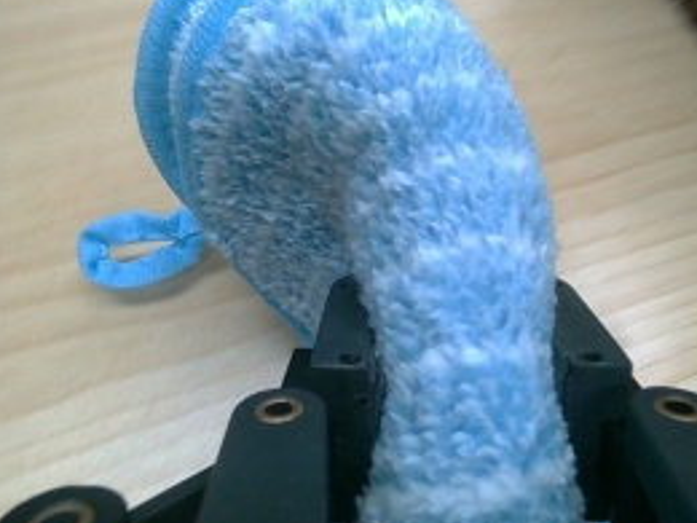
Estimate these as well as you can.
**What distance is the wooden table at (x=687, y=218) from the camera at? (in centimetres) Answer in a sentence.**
The wooden table at (x=687, y=218) appears at a camera distance of 16.4 cm.

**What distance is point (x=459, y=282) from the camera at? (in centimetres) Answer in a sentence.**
Point (x=459, y=282) appears at a camera distance of 7.5 cm.

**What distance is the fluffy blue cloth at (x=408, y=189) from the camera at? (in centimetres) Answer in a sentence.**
The fluffy blue cloth at (x=408, y=189) appears at a camera distance of 7.8 cm.

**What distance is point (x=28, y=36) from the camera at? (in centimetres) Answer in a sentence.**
Point (x=28, y=36) appears at a camera distance of 22.5 cm.

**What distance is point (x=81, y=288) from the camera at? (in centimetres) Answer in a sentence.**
Point (x=81, y=288) appears at a camera distance of 17.1 cm.

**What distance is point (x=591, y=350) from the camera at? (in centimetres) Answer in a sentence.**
Point (x=591, y=350) appears at a camera distance of 7.8 cm.

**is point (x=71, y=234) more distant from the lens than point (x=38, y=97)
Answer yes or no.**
No

